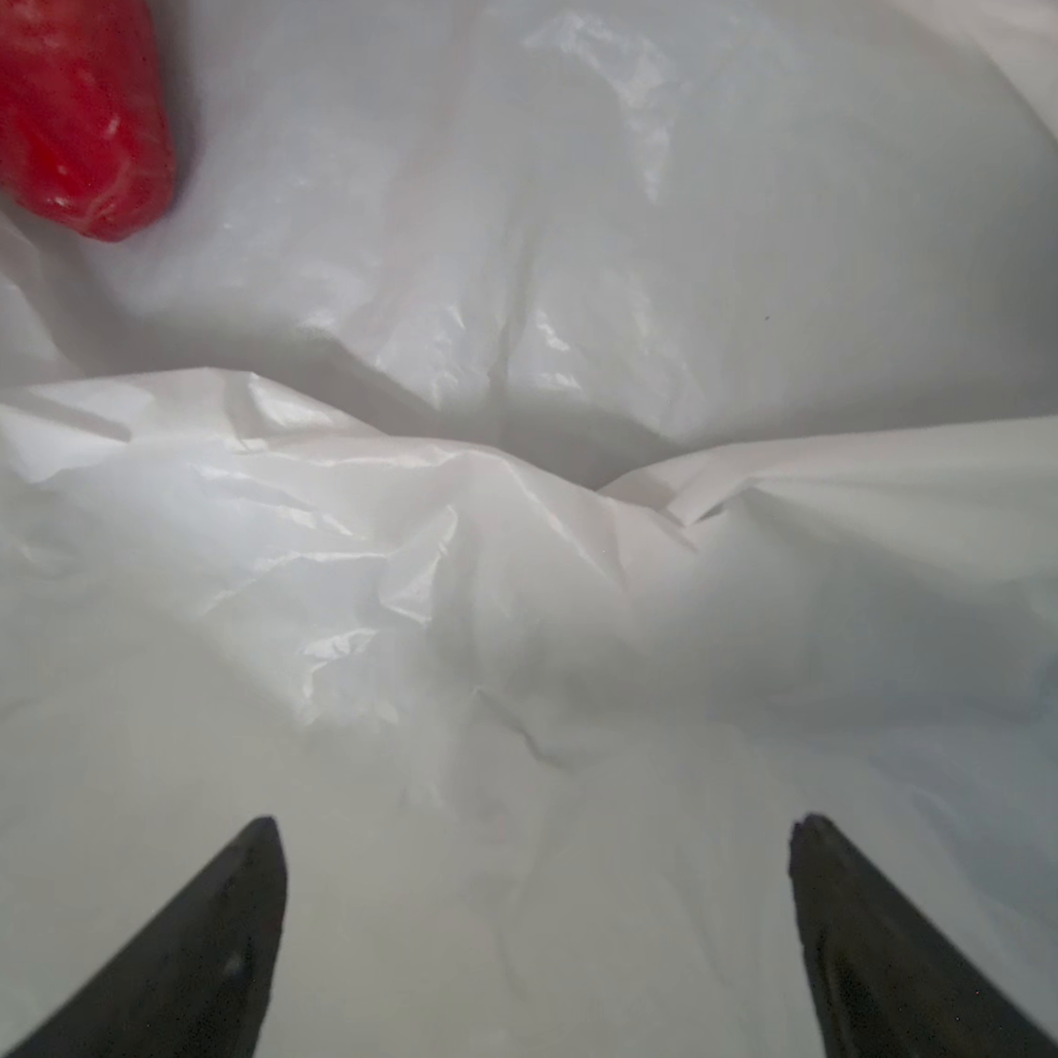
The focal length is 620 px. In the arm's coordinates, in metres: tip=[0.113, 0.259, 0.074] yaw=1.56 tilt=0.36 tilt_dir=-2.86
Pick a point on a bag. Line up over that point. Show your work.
Bag: at (437, 571)
Spot straight below the gripper: (557, 677)
Error right in the picture ≈ -0.028 m
Error up in the picture ≈ 0.026 m
Picture right, in the arm's axes = (cos(yaw), sin(yaw)) = (cos(1.56), sin(1.56)) = (0.011, 1.000)
Picture up, in the arm's axes = (-sin(yaw), cos(yaw)) = (-1.000, 0.011)
Move = error right × picture right + error up × picture up = -0.028 × (0.011, 1.000) + 0.026 × (-1.000, 0.011) = (-0.026, -0.028) m
Goal = tip + move = (0.113, 0.259) + (-0.026, -0.028) = (0.087, 0.231) m
Length of the move = √((-0.026)² + (-0.028)²) = 0.038 m
Lined up before moving (within 0.02 m)? 0.038 ≥ 0.02, so no
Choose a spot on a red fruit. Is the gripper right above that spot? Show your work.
Red fruit: at (6, 51)
Spot straight below the gripper: (557, 677)
Error right in the picture ≈ -0.102 m
Error up in the picture ≈ 0.125 m
Picture right, in the arm's axes = (cos(yaw), sin(yaw)) = (cos(1.56), sin(1.56)) = (0.011, 1.000)
Picture up, in the arm's axes = (-sin(yaw), cos(yaw)) = (-1.000, 0.011)
Move = error right × picture right + error up × picture up = -0.102 × (0.011, 1.000) + 0.125 × (-1.000, 0.011) = (-0.126, -0.101) m
Goal = tip + move = (0.113, 0.259) + (-0.126, -0.101) = (-0.013, 0.158) m
Length of the move = √((-0.126)² + (-0.101)²) = 0.161 m
Lined up (within 0.02 m)? 0.161 ≥ 0.02, so no
